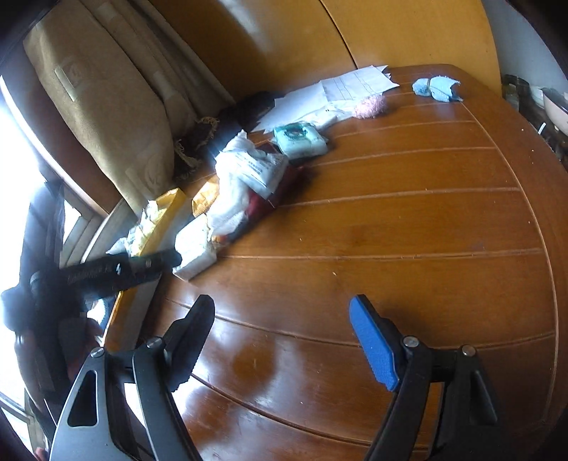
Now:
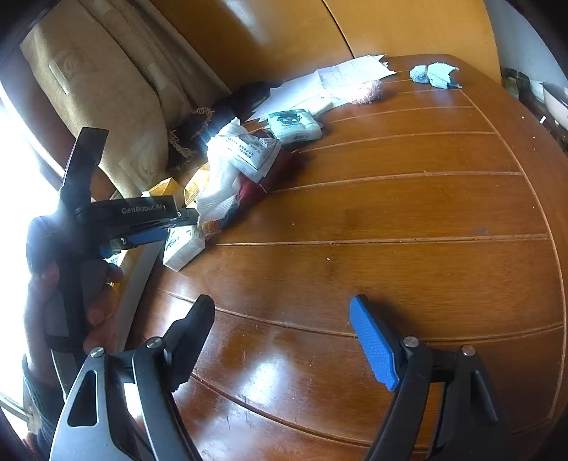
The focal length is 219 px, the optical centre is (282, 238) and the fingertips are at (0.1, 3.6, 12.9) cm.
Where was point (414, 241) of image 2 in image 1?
[415, 257]
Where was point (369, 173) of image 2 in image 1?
[374, 190]
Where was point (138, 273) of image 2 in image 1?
[147, 283]
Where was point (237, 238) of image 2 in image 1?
[246, 251]
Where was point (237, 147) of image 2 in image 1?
[246, 163]
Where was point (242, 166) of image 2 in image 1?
[252, 182]
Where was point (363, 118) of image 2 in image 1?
[367, 133]
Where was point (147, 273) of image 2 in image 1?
[156, 283]
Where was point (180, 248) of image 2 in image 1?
[192, 259]
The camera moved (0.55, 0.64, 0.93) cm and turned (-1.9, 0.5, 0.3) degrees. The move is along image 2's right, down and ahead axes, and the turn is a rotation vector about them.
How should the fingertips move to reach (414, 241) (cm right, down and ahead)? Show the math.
Match in image 1: (415, 257)
Lens distortion: too large to triangulate
Depth by eye ~ 12.5 cm
Right of the camera ~ 8.6 cm
Down from the camera ~ 0.2 cm
Offset = (right, down, depth) - fingertips = (8.6, 0.2, 12.5) - (0.1, 3.6, 12.9) = (8.5, -3.4, -0.4) cm
Between the fingers? no
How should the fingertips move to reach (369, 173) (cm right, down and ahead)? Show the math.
Match in image 1: (374, 190)
Lens distortion: small
With the camera's turn undone = (374, 190) rotated by (1.9, -0.5, -0.3) degrees = (372, 182)
Disparity in y = 182 - 173 = 9 px, too small to triangulate
Depth by eye ~ 17.5 cm
Right of the camera ~ 7.6 cm
Down from the camera ~ -5.7 cm
Offset = (right, down, depth) - fingertips = (7.6, -5.7, 17.5) - (0.1, 3.6, 12.9) = (7.5, -9.3, 4.6) cm
Between the fingers? no
